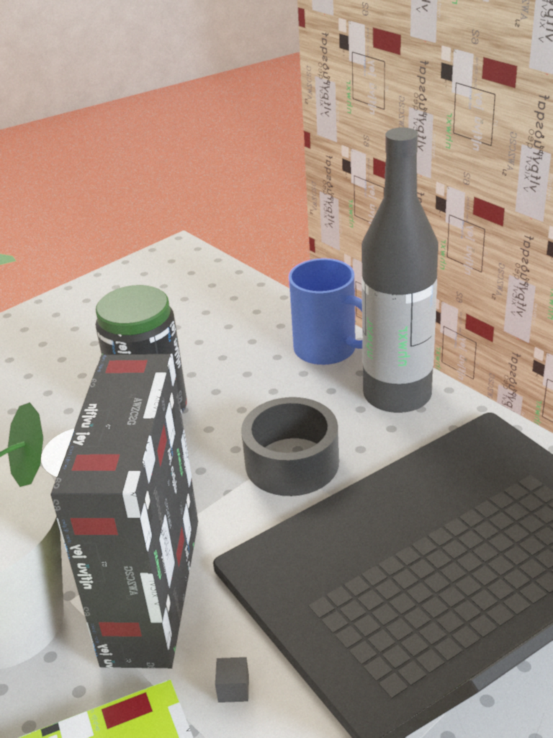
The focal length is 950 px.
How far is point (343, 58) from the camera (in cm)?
134.1
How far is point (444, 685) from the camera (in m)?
0.74
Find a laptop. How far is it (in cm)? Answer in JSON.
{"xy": [410, 579], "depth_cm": 82.5}
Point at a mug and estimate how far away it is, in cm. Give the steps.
Location: (323, 310)
Edges: (323, 259), (330, 364)
Size in the image = sqrt((330 - 323)^2 + (364 - 259)^2) = 105 px
Physical size ≈ 12.2 cm
Depth = focal length * physical size / size in the image = 950 * 12.2 / 105 = 110.4 cm
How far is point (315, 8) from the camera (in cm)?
133.9
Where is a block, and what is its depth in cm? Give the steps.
Location: (232, 679)
Edges: (231, 657), (232, 701)
Size in the image = sqrt((232 - 231)^2 + (701 - 657)^2) = 44 px
Physical size ≈ 3.3 cm
Depth = focal length * physical size / size in the image = 950 * 3.3 / 44 = 71.2 cm
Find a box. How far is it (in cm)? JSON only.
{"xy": [129, 510], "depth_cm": 67.3}
